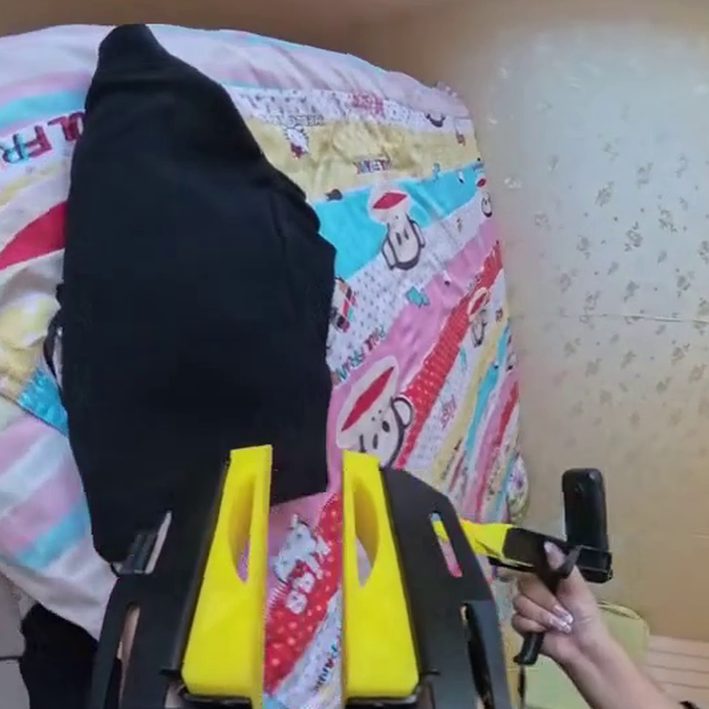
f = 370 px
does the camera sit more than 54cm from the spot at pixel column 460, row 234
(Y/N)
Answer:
Y.
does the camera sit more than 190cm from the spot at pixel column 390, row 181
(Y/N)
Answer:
N.
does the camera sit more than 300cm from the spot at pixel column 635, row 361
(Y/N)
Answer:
N.
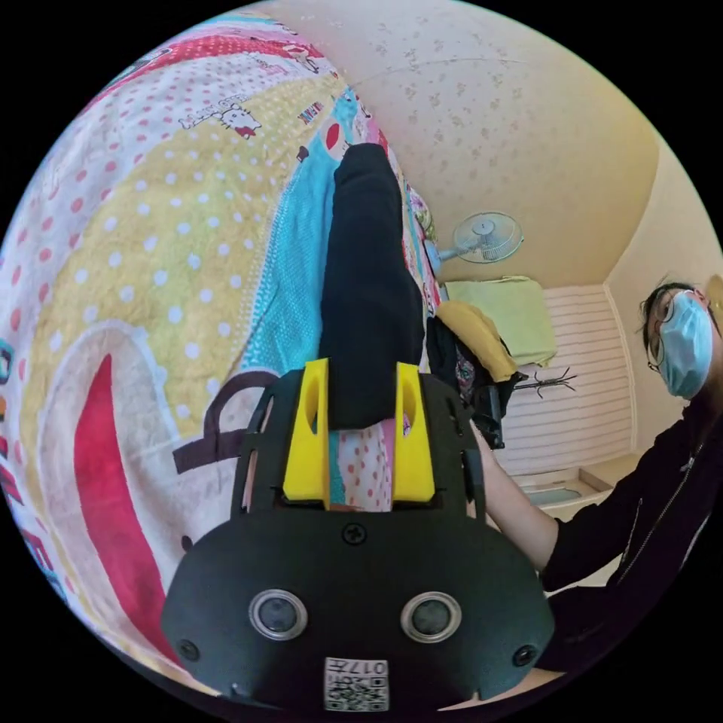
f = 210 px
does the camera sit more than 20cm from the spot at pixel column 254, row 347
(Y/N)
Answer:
N.
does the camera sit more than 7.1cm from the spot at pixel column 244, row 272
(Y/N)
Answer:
Y.
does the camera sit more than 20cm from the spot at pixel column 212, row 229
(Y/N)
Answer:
N.
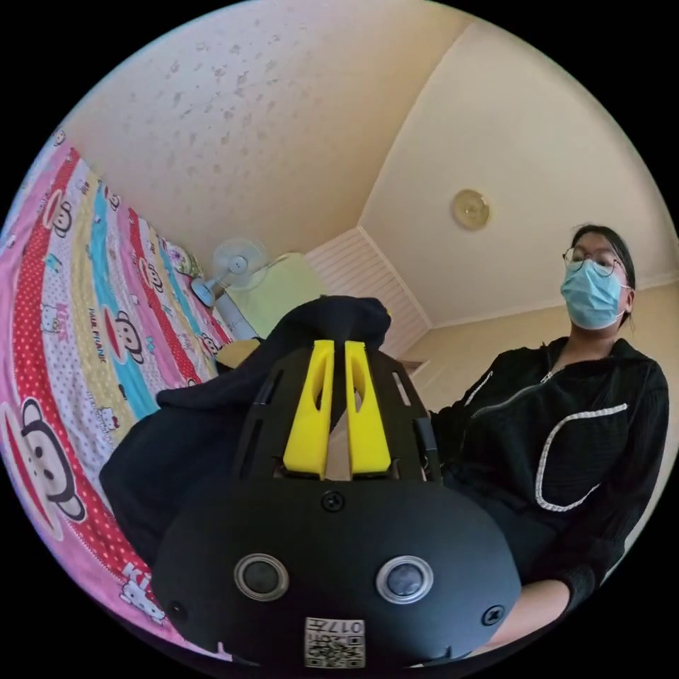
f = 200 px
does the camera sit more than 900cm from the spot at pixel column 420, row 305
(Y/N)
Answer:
N.
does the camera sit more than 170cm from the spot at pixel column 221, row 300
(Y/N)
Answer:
Y.
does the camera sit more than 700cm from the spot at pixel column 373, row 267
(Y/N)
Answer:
N.
